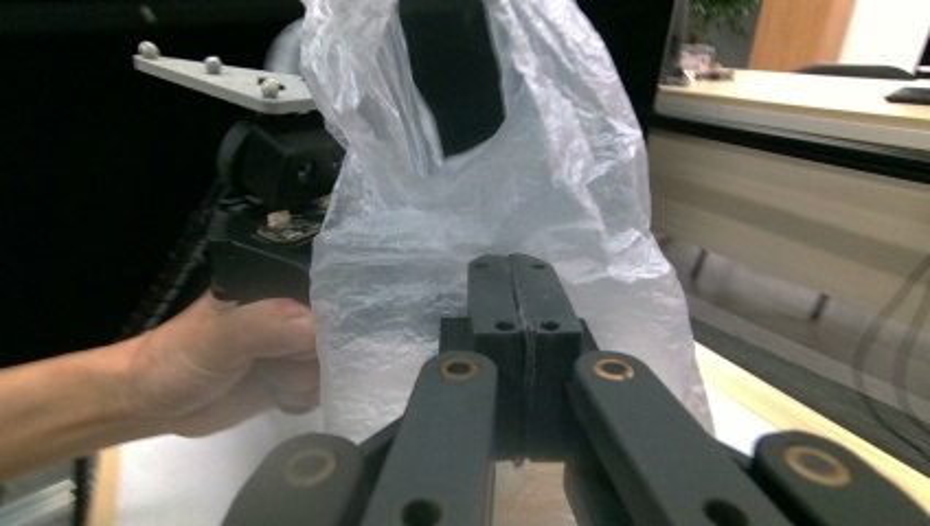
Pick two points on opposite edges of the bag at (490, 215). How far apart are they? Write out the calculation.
Real span ≈ 10.2 cm
Edges: (325, 225), (649, 207)
Span in pixels = √((649 − 325)² + (225 − 207)²) = 324 px
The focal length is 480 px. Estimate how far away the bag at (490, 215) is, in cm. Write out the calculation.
Depth = focal length × real span ÷ span in pixels = 480 × 10.2 ÷ 324 = 15.1 cm
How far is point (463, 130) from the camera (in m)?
0.155
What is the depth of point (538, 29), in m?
0.150
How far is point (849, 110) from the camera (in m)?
1.191
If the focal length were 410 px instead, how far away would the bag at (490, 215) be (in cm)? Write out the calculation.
Depth = focal length × real span ÷ span in pixels = 410 × 10.2 ÷ 324 = 12.9 cm
